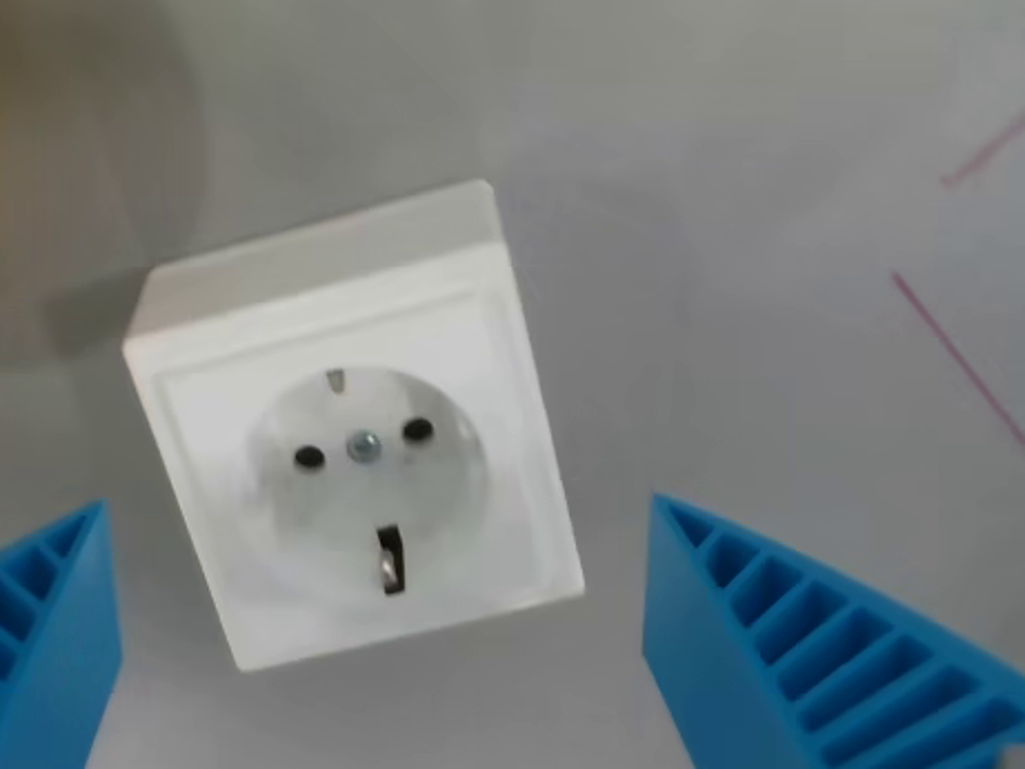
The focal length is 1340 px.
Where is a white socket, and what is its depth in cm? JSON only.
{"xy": [336, 376], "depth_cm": 21.0}
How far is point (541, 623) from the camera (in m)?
0.28
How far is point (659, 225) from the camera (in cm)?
24.4
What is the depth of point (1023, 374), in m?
0.26
